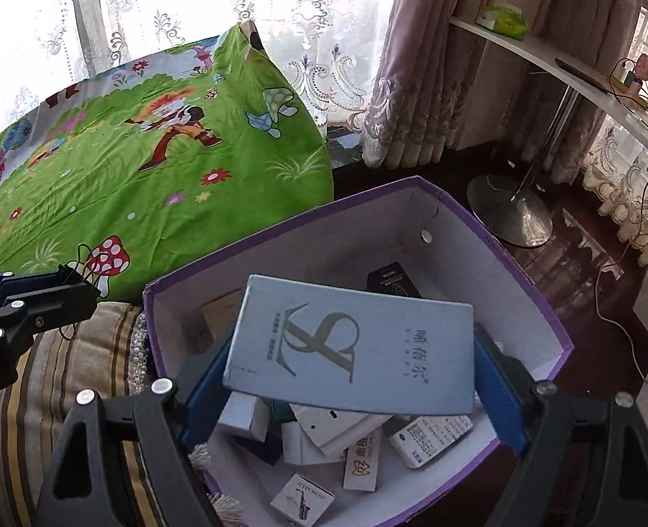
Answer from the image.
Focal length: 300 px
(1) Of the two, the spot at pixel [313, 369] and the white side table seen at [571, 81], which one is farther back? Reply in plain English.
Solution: The white side table seen at [571, 81] is further away.
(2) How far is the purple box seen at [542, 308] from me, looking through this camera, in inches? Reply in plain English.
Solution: About 8.8in.
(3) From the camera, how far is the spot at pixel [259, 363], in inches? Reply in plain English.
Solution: Approximately 3.6in.
